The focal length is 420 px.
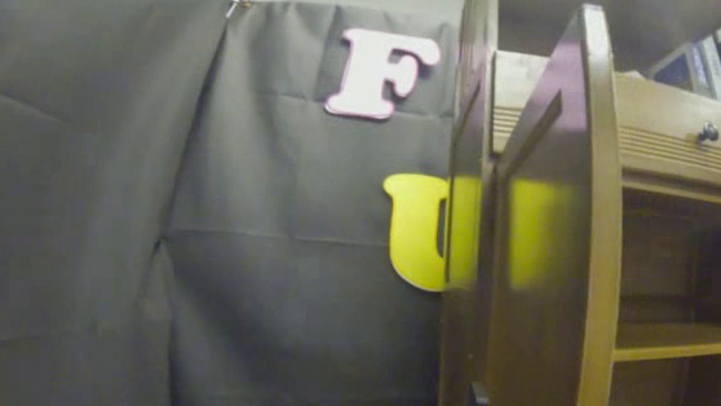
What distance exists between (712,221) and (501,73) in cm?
55.7

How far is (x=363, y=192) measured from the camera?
3.183ft

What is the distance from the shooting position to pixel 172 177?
0.852 metres

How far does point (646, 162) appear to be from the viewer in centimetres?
41.4

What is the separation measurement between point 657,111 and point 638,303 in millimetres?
525

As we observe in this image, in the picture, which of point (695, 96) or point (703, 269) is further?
point (703, 269)

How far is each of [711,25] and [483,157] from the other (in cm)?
82.8

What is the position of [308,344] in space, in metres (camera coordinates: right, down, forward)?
(-0.128, 0.347, 0.863)

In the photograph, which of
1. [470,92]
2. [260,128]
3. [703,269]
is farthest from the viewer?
[260,128]

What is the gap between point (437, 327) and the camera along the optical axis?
2.908 ft

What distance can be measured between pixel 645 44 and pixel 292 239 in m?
1.024

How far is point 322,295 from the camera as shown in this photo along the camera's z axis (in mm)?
895

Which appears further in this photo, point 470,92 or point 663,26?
point 663,26

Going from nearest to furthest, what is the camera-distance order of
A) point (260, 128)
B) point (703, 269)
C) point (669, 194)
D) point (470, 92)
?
point (669, 194) < point (470, 92) < point (703, 269) < point (260, 128)

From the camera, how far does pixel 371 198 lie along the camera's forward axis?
96.7 cm

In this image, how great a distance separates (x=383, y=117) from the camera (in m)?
1.030

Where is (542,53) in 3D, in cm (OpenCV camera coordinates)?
(39.3, -41.9, 84.9)

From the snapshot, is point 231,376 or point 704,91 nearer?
point 704,91

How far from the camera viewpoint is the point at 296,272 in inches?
35.52

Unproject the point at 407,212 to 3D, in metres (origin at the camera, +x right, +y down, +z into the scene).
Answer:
(0.110, 0.025, 0.961)

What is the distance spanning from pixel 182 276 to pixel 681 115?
0.982 metres

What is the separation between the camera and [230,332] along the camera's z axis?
0.844 meters

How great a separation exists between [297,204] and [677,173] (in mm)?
760
